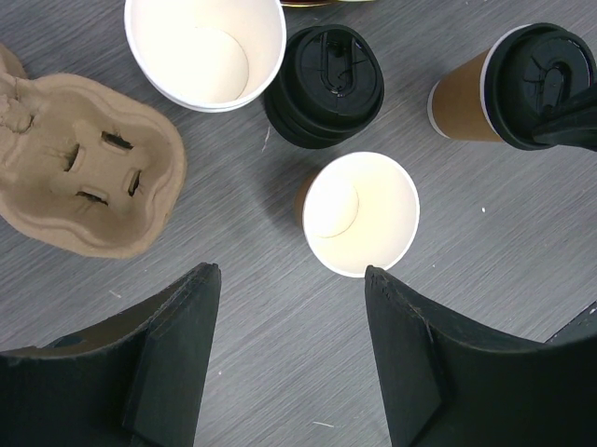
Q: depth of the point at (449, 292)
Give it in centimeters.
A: 39.0 cm
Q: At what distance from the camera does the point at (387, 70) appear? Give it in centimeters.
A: 33.9 cm
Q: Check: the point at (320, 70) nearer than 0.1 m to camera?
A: no
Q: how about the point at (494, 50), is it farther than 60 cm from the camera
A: no
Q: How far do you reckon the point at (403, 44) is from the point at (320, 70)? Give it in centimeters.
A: 13.0 cm
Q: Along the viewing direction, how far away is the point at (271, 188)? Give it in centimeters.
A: 32.9 cm
